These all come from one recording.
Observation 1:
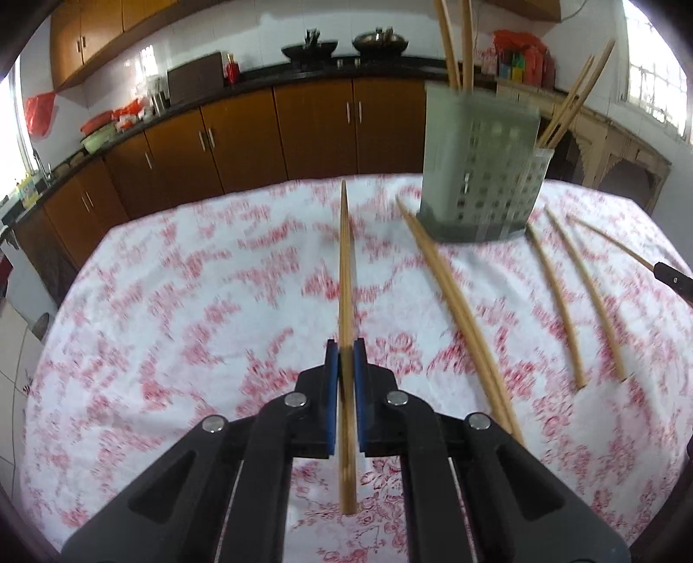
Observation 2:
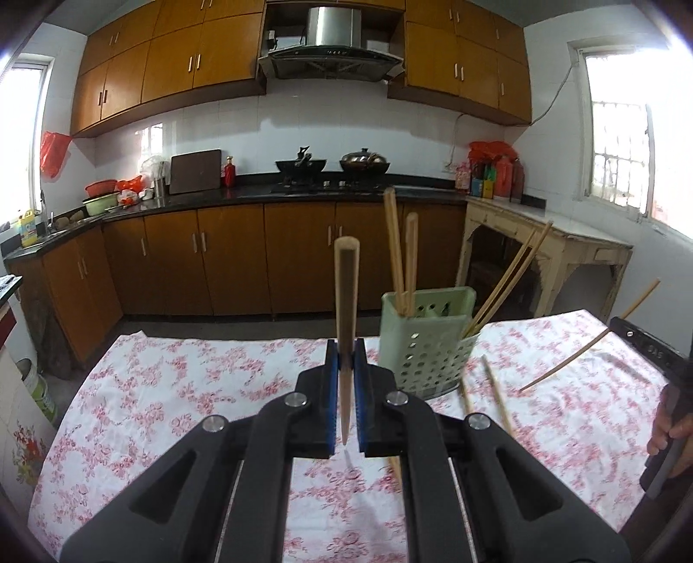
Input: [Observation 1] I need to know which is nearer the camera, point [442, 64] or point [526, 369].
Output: Point [526, 369] is closer to the camera.
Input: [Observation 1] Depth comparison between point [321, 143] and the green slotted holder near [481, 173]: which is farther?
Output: It would be point [321, 143].
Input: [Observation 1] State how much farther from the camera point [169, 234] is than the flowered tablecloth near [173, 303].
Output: 84 mm farther.
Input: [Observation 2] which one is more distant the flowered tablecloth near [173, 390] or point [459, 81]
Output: Point [459, 81] is the more distant one.
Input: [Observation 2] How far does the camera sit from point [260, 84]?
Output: I'd say 1276 mm.
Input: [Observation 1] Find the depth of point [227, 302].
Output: About 209 mm.
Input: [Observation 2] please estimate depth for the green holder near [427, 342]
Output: About 290 mm.
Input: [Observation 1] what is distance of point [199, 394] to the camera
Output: Maybe 152 mm.
